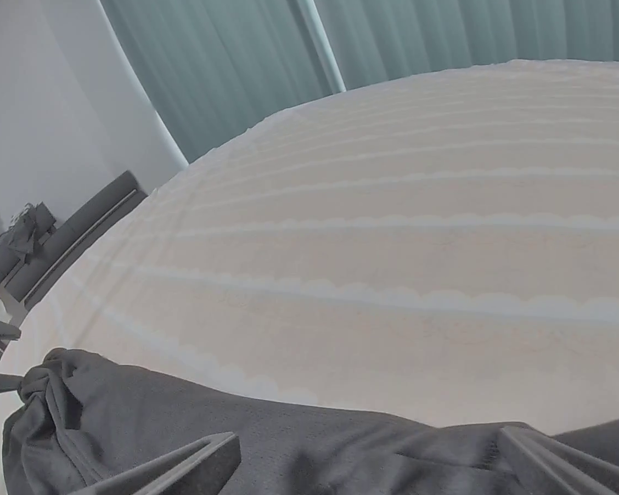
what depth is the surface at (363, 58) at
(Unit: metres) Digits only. 1.275
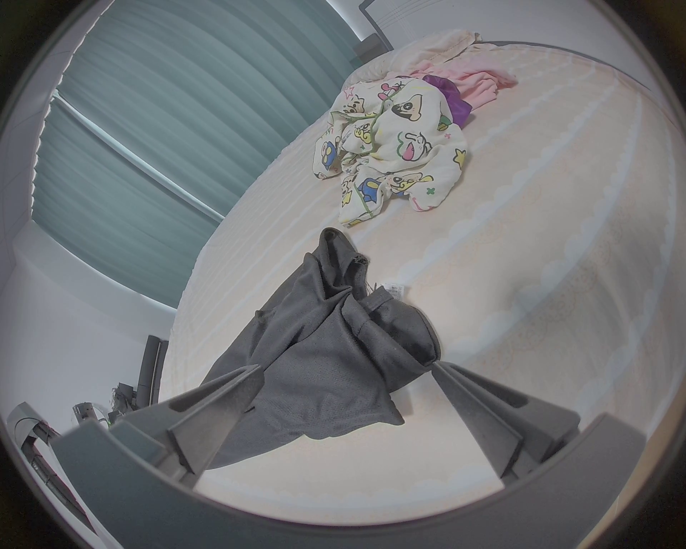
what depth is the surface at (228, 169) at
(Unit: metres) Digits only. 1.194
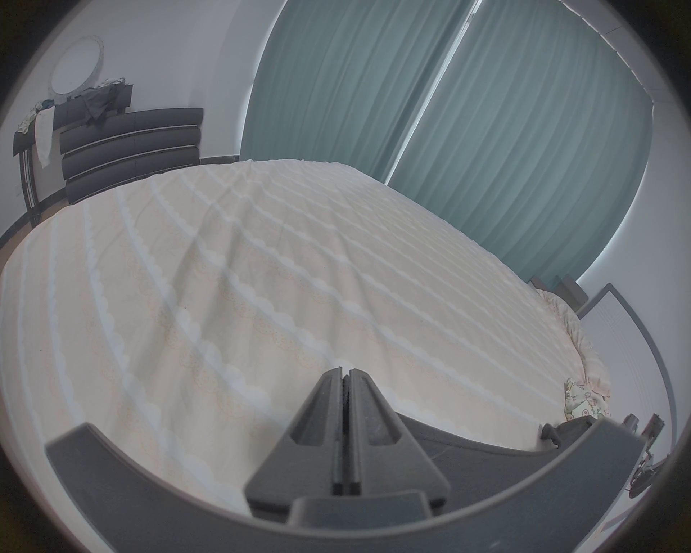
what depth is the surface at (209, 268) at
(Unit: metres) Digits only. 0.200
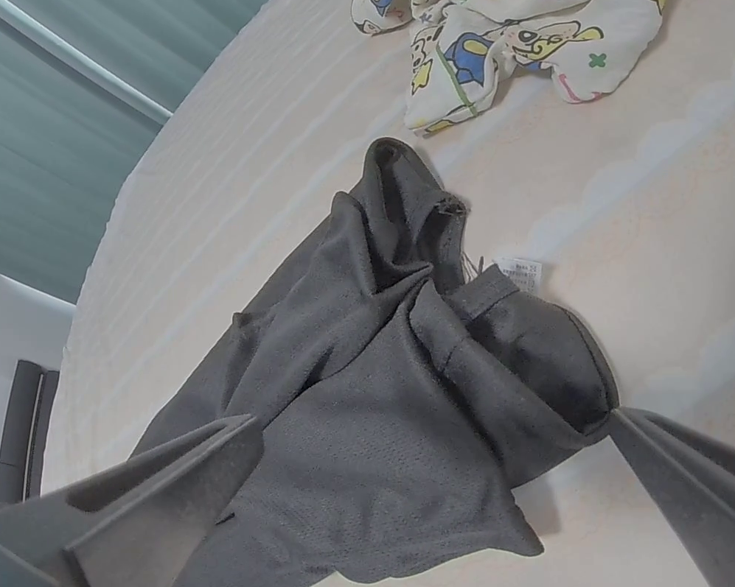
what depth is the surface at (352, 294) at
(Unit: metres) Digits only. 0.163
